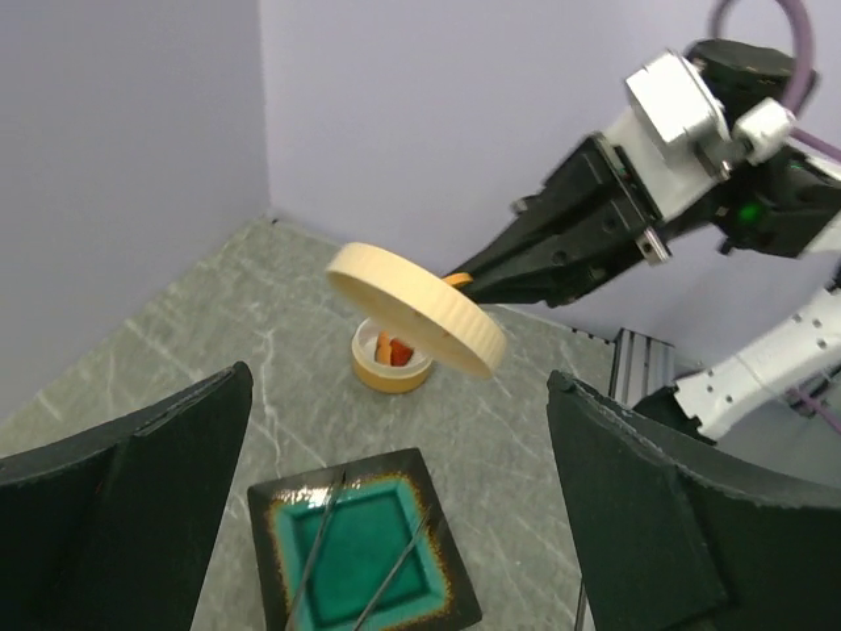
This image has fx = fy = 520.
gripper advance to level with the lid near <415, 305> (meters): 0.08
